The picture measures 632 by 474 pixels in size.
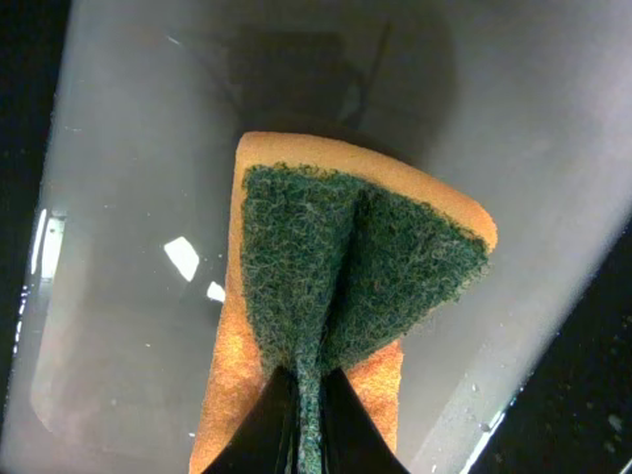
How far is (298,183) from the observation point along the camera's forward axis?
8.6 cm

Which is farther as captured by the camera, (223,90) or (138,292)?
(138,292)

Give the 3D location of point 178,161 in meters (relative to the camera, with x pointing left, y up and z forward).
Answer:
(0.039, 0.021, 0.119)

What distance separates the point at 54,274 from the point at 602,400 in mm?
171

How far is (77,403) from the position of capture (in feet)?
0.483

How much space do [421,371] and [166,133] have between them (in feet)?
0.375

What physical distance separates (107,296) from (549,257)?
14.1 cm

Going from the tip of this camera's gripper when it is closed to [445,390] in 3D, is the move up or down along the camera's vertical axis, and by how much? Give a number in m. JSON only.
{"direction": "down", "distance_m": 0.021}

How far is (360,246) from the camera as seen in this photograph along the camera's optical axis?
0.094 metres

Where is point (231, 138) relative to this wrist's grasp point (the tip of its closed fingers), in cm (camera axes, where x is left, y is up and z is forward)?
(2.1, 6.1, 2.3)

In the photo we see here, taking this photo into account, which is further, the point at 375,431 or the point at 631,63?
the point at 631,63

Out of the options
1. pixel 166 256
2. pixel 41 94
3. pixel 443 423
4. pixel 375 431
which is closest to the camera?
pixel 375 431

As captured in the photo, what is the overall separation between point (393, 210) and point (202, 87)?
0.062 meters

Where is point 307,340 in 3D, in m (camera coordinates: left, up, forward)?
(0.002, -0.023, 0.094)

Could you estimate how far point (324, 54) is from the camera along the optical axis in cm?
11.2

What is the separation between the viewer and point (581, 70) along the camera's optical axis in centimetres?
11.7

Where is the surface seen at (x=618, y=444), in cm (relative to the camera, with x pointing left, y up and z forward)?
(-8.7, -6.0, 12.3)

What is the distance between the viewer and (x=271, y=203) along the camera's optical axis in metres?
0.088

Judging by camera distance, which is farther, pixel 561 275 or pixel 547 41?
pixel 561 275

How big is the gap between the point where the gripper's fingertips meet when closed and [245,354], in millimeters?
18

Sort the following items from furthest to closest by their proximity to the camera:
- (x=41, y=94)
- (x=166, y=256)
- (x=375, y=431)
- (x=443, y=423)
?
(x=443, y=423) → (x=166, y=256) → (x=41, y=94) → (x=375, y=431)

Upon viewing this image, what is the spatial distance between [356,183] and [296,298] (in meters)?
0.028

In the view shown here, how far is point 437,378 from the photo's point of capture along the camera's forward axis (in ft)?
0.499

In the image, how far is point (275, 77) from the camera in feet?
0.371

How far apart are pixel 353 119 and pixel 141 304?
8.7 cm

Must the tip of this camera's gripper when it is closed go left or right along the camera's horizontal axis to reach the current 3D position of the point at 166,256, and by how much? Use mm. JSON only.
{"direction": "left", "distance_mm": 43}

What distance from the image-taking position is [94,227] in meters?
0.125
